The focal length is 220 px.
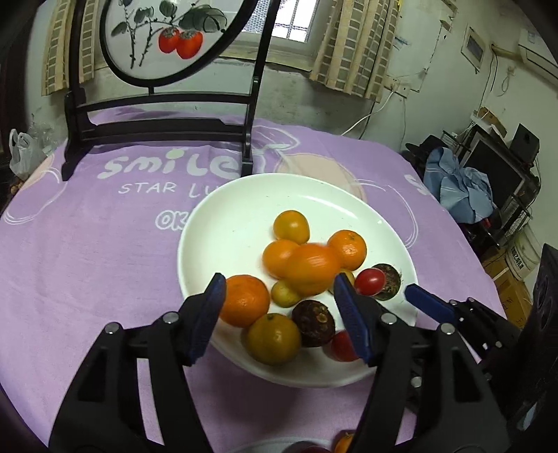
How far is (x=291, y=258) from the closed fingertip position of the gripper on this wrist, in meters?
0.05

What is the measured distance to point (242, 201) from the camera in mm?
249

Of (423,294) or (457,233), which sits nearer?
(423,294)

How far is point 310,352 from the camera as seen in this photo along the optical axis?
0.15m

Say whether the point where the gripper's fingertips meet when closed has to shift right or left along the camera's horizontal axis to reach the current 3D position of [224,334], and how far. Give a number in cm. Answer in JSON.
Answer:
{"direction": "left", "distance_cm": 3.9}

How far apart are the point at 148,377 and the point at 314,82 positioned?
1059mm

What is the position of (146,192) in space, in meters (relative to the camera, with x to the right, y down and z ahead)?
(-0.173, -0.038, 0.240)

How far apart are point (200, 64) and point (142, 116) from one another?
250 millimetres

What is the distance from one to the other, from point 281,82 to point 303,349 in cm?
96.4

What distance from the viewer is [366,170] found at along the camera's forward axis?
39.2 cm

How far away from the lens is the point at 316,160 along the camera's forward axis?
0.37 meters

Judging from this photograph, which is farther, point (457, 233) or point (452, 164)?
point (452, 164)

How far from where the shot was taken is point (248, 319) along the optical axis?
143mm

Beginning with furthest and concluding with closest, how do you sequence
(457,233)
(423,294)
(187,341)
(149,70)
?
1. (457,233)
2. (149,70)
3. (423,294)
4. (187,341)

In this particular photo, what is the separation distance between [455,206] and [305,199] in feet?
2.84

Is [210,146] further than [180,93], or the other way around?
[210,146]

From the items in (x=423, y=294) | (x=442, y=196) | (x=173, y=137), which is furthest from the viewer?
(x=442, y=196)

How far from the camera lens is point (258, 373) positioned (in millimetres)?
114

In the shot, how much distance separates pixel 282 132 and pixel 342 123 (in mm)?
701

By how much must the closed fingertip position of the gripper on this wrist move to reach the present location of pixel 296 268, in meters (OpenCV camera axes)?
(0.014, 0.002, 0.036)

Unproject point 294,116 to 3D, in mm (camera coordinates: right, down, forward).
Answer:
(74, -499, 929)

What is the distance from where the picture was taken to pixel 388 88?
33.21 inches

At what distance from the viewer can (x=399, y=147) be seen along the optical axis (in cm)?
109.8

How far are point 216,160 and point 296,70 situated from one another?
2.416 ft

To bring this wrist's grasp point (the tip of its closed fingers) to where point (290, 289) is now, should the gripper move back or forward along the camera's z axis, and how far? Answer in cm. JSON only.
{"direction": "forward", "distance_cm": 4.2}

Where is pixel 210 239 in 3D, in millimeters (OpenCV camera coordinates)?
(-68, 18, 207)

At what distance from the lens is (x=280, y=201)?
27.3 cm
